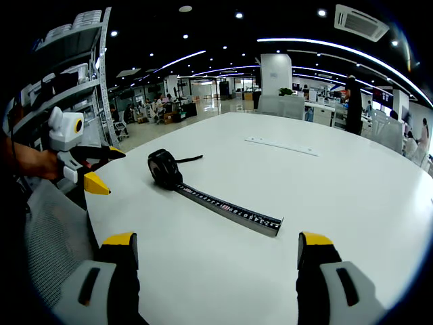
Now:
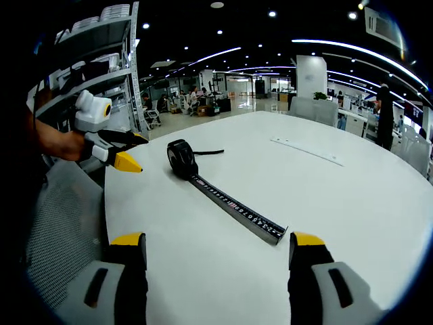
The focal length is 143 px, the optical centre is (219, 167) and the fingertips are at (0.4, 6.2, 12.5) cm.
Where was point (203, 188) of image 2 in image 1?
[191, 196]
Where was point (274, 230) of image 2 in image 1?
[272, 223]
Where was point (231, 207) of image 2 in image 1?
[225, 209]
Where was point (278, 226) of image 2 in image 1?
[274, 219]
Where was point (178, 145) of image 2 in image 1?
[161, 156]
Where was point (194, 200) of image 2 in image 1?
[183, 208]
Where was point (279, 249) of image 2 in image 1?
[280, 239]
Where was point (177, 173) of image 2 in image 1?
[161, 184]
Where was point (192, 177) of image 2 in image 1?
[178, 186]
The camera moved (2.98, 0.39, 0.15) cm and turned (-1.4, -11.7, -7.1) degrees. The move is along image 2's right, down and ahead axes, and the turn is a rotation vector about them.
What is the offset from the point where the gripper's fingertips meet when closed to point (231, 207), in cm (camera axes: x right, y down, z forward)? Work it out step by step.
Match in image 1: (225, 209)
Lens distortion: small
With the camera's turn undone = (225, 209) rotated by (1.4, 11.7, 7.1) degrees = (249, 209)
Shift in x = 249 − 231 = 18 px
Pixels from centre = 249 − 219 = 30 px
Depth = (focal length × move right − pixels from centre × move ahead) ÷ shift = (143 × 2.98 − 30 × 0.15) ÷ 18 = (426.14 − 4.5) ÷ 18 = 421.64 ÷ 18 = 23.4 cm
Right of the camera ≈ 2.1 cm
Down from the camera ≈ 6.7 cm
Offset = (right, down, depth) − fingertips = (2.1, 6.7, 23.4) − (0.4, 6.2, 12.5) = (1.7, 0.5, 10.9) cm
Between the fingers? no
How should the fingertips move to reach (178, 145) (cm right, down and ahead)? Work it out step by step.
Match in image 1: (161, 156)
Lens distortion: too large to triangulate
Depth by eye ≈ 31.3 cm
Right of the camera ≈ -9.1 cm
Down from the camera ≈ -4.9 cm
Offset = (right, down, depth) − fingertips = (-9.1, -4.9, 31.3) − (0.4, 6.2, 12.5) = (-9.5, -11.1, 18.8) cm
Between the fingers? no
